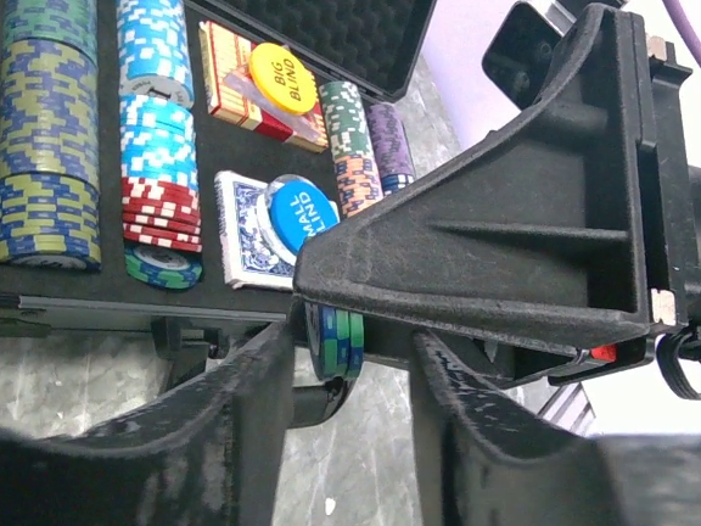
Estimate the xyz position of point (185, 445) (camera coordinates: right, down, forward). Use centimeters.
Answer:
(-2.1, 2.3, 6.7)

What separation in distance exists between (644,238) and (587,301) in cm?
2.5

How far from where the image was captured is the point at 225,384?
0.320ft

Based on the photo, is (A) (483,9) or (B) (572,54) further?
(A) (483,9)

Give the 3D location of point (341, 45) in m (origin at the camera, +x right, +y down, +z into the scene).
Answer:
(-0.007, -0.182, 0.444)

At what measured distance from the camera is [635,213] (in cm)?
12.6

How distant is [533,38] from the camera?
0.694 ft

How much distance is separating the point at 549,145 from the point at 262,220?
0.190 m

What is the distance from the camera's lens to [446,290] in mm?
124

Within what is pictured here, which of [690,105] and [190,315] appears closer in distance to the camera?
[190,315]

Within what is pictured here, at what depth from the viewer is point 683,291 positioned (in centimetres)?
12.8

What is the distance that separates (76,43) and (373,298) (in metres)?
0.215

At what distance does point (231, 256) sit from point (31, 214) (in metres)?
0.097

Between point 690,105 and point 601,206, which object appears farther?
point 690,105

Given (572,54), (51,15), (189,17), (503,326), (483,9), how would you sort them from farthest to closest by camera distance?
(483,9) → (189,17) → (51,15) → (572,54) → (503,326)

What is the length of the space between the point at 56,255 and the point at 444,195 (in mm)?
162

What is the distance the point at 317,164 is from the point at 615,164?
0.848 ft

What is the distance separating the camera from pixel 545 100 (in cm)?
14.0

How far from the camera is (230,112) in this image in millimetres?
319

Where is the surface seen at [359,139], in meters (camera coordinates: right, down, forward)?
(0.007, -0.092, 0.392)

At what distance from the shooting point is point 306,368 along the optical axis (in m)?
0.365

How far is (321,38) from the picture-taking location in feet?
1.410

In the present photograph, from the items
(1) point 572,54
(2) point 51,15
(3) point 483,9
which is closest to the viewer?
(1) point 572,54
